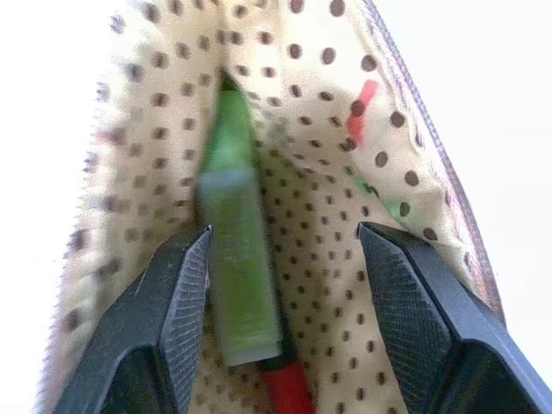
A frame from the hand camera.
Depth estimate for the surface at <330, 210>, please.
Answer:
Approximately 12.8 cm
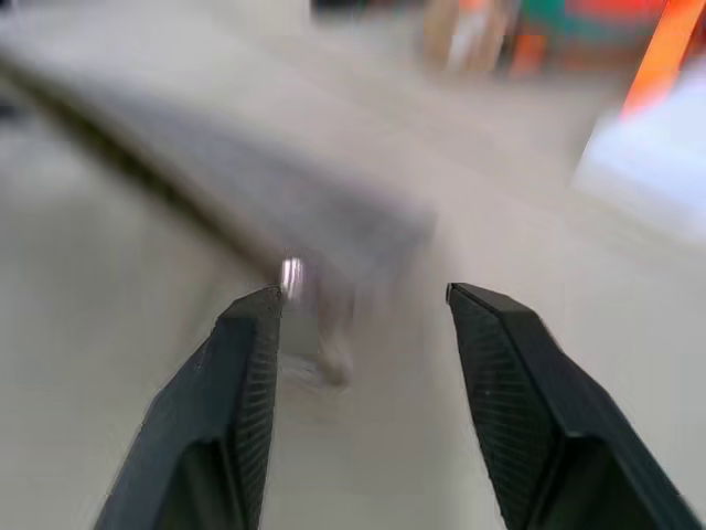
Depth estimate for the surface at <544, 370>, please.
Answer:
Approximately 6.4 cm
